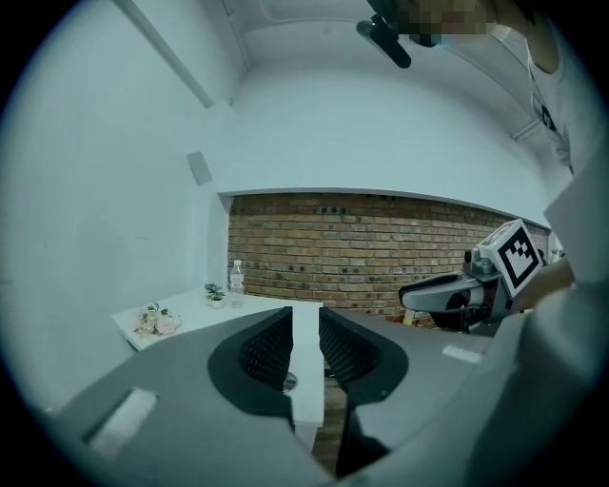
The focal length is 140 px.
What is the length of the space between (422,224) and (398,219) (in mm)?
208

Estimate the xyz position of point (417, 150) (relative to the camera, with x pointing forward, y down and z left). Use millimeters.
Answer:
(772, -646, -791)

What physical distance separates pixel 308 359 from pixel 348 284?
2.150ft

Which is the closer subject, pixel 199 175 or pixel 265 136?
pixel 199 175

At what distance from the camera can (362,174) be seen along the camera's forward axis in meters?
0.801

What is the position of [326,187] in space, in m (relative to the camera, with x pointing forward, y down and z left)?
(0.830, -0.321, -0.124)

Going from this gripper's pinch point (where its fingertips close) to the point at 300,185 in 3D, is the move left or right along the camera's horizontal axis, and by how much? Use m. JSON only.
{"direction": "left", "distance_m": 0.045}

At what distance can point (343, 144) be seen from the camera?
0.817 meters

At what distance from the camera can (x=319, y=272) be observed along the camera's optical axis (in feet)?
3.098

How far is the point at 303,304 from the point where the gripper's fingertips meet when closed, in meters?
0.656

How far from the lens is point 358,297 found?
91.4cm

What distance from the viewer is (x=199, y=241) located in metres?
0.817

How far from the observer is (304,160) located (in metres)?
0.834

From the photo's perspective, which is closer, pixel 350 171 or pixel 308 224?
pixel 350 171

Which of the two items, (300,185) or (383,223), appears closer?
(300,185)

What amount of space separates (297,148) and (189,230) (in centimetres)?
89.0

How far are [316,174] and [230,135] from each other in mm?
774

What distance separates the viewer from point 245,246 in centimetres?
99.7

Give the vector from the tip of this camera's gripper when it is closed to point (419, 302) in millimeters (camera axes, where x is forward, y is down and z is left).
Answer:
(35, 24, -134)

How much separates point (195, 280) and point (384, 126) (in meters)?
1.708

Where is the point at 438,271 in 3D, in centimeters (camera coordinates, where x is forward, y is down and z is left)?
(86.2, 23.5, -101.1)

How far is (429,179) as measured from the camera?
760mm

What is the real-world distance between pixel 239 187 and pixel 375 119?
1094 mm

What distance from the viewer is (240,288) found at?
60.3 centimetres

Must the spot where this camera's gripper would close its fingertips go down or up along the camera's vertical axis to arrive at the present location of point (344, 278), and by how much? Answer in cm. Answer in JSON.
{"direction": "down", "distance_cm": 19.6}
